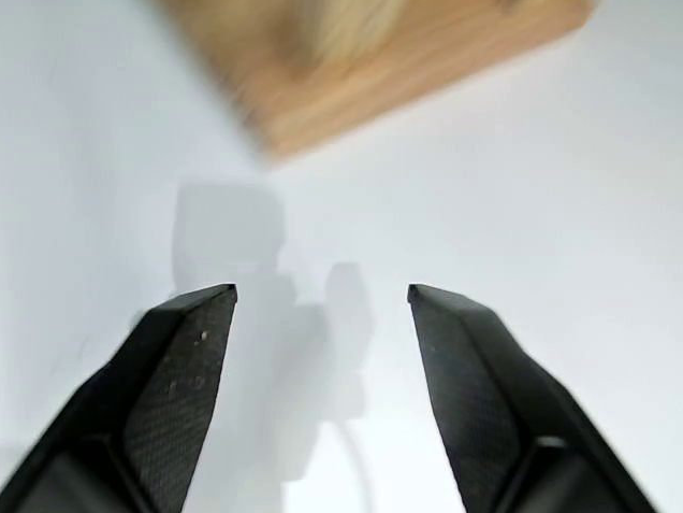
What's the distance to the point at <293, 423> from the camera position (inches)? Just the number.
5
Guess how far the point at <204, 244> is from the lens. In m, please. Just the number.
0.13
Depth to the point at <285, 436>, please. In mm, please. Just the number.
117
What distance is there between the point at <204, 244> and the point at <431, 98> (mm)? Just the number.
138
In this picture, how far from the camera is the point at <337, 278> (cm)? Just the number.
14
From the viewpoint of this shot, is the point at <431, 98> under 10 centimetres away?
No
